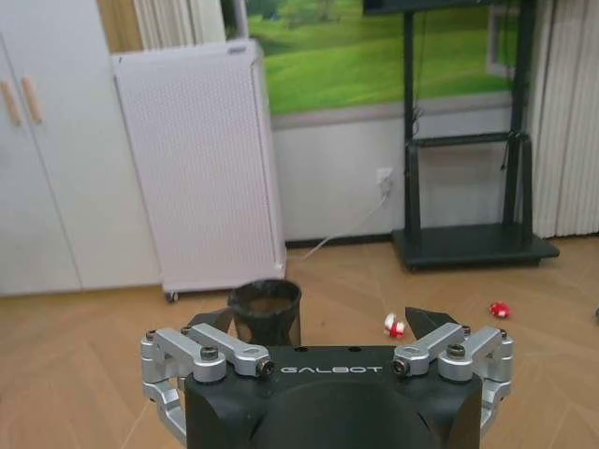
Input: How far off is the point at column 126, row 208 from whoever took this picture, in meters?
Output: 1.611 meters
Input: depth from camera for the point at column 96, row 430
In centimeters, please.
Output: 102.7 centimeters
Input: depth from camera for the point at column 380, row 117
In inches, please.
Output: 75.4 inches
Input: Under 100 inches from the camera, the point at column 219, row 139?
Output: Yes
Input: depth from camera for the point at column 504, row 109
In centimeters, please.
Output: 186.9 centimeters
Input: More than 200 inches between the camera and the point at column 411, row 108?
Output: No
